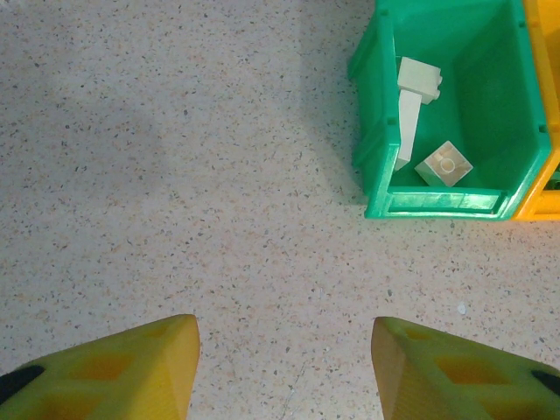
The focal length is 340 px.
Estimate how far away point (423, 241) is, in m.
0.29
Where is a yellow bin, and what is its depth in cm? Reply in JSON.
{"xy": [541, 201], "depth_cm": 26.7}
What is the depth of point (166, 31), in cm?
31.9
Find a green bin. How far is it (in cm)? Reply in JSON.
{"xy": [488, 111], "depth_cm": 29.0}
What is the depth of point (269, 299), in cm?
27.0
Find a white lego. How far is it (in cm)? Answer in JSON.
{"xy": [446, 166], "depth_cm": 29.0}
